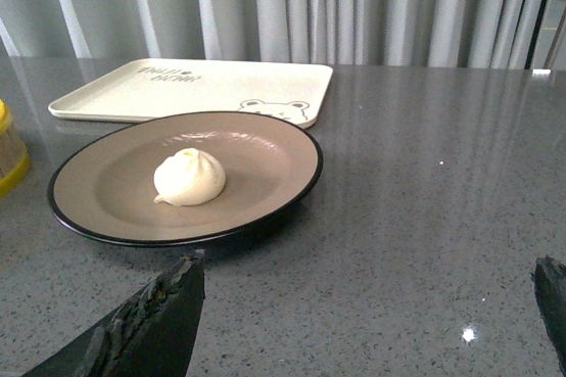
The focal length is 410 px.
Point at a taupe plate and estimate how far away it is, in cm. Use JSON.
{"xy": [100, 192], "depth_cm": 33.5}
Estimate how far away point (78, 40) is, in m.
0.804
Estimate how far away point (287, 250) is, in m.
0.326
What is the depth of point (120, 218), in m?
0.308
